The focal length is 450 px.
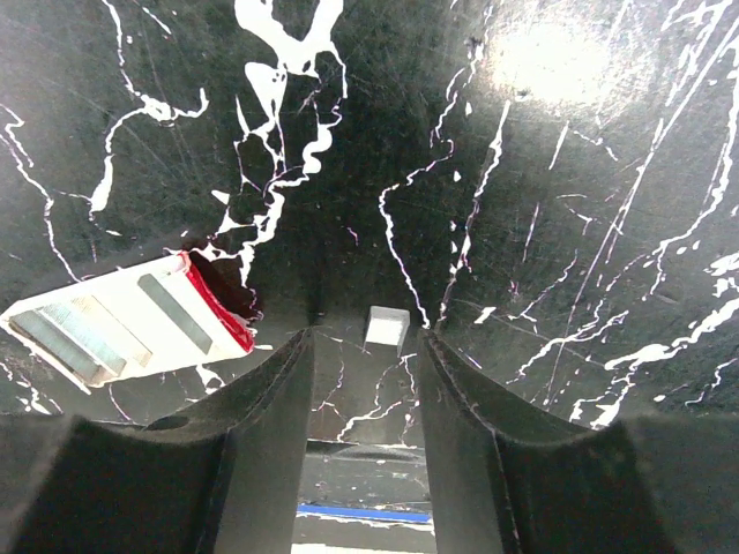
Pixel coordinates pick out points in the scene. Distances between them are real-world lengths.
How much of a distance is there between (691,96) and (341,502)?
249 millimetres

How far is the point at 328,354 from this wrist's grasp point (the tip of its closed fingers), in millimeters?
21

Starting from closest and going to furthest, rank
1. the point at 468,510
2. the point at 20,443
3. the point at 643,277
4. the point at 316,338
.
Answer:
the point at 20,443
the point at 468,510
the point at 643,277
the point at 316,338

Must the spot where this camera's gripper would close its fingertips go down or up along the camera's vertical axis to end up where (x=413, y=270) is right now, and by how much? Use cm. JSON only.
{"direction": "up", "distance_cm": 2.3}

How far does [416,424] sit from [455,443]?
0.372 ft

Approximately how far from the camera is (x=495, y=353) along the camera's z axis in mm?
160

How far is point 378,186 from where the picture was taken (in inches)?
4.59

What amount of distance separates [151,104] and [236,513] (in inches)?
3.56

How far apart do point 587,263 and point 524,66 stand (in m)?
0.062

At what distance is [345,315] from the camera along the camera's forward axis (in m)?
0.150

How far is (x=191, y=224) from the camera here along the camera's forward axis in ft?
0.418

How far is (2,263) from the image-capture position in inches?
5.51

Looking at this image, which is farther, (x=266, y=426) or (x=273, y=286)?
(x=273, y=286)

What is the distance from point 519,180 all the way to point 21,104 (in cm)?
12.1

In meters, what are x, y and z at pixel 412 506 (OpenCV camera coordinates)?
(0.025, 0.129, 0.259)

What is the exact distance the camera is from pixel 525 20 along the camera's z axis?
90mm

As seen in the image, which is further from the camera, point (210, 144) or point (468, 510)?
point (210, 144)

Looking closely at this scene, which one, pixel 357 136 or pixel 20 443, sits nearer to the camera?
pixel 20 443

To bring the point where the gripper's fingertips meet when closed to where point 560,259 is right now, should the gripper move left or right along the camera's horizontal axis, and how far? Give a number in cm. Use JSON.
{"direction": "right", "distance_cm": 5.6}

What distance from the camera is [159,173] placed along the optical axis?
4.59 inches

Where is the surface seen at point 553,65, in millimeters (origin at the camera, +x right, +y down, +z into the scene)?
(39, -46, 95)

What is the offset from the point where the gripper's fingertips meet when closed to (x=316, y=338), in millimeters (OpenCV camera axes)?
(-17, 0, 9)

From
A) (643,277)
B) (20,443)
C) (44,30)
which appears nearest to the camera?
(20,443)

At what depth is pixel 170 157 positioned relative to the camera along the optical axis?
113mm

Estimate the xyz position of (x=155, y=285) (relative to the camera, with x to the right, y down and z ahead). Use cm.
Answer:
(-6.6, 0.1, 14.0)

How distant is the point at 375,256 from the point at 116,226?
0.246 feet

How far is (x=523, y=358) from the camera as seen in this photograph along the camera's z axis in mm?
161
